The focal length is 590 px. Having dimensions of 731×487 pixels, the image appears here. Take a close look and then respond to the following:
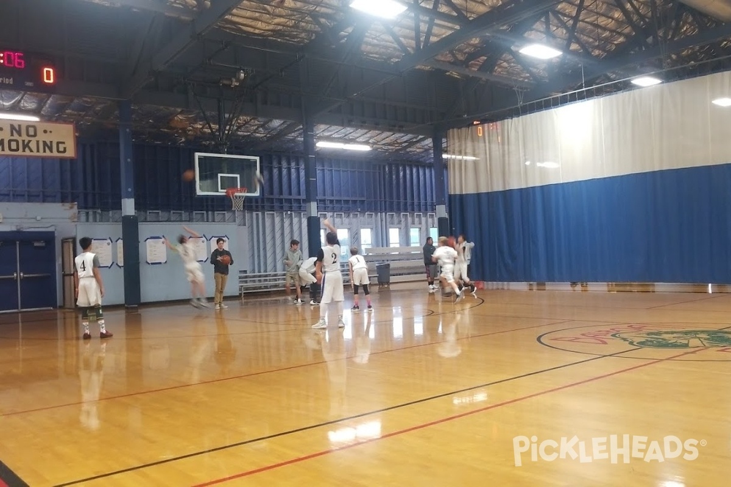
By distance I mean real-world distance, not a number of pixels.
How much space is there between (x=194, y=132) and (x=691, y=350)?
22.5 metres

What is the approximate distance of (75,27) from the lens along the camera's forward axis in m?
16.8

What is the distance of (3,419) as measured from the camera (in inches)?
218

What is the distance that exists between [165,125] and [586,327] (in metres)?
19.5

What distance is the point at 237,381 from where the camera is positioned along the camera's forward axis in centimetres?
680

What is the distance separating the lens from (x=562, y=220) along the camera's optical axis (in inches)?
774

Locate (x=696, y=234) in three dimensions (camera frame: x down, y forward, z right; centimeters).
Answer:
(-25, 1669, 931)

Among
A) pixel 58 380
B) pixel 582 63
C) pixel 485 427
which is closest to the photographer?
pixel 485 427

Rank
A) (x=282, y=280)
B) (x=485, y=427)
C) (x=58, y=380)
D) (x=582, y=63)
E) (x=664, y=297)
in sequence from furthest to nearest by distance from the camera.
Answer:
(x=282, y=280)
(x=582, y=63)
(x=664, y=297)
(x=58, y=380)
(x=485, y=427)

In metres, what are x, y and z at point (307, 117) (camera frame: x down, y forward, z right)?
(-4.55, 21.38, -2.07)

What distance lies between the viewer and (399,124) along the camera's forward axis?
23.6 metres

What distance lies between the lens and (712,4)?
49.0ft

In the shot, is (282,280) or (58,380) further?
(282,280)

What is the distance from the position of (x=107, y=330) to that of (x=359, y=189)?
22063 millimetres

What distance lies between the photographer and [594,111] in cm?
1858

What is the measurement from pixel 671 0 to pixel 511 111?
6.18 metres

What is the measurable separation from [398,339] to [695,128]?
476 inches

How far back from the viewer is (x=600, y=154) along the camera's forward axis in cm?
1852

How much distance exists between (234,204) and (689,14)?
1526 centimetres

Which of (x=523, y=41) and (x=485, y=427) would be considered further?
(x=523, y=41)

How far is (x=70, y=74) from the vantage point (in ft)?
56.4

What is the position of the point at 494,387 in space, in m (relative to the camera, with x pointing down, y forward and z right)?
(1.43, 5.89, 1.28)

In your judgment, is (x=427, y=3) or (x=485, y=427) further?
(x=427, y=3)
